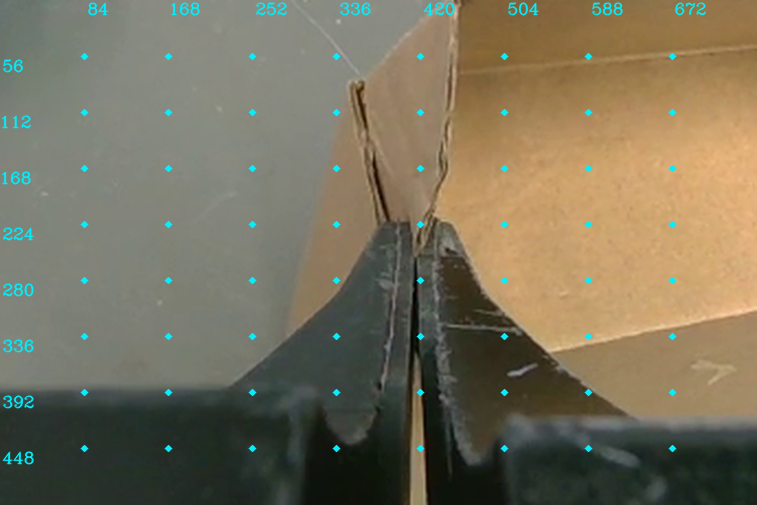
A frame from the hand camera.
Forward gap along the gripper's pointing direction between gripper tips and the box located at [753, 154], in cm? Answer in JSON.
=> {"value_cm": 3.2}
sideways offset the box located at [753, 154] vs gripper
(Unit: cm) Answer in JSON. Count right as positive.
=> {"right_cm": 7.1}
